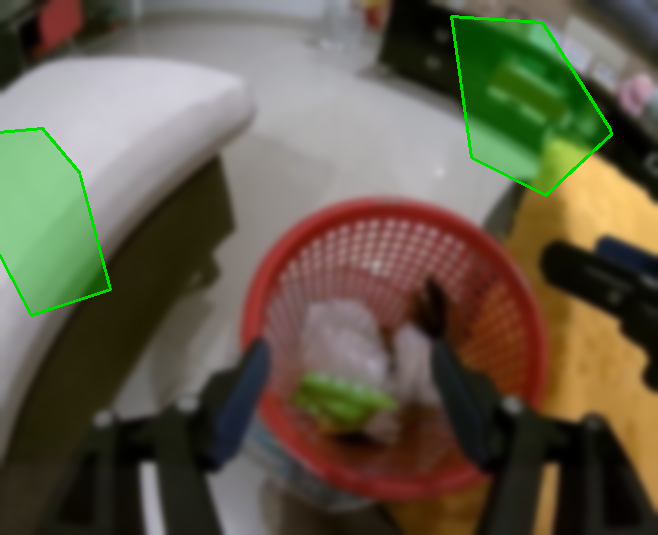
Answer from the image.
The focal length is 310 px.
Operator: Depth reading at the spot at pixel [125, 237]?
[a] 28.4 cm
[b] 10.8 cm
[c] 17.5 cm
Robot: a
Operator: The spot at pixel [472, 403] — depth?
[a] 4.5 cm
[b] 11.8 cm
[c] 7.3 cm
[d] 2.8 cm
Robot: c
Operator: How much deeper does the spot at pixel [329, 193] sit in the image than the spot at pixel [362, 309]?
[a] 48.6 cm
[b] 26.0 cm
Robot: a
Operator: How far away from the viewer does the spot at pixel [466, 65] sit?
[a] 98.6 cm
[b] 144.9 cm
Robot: a
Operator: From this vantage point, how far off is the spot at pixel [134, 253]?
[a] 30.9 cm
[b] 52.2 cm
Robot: a
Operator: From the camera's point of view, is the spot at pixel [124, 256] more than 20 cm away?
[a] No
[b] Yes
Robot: b
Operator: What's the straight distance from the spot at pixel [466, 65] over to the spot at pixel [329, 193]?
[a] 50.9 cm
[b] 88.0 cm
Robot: b
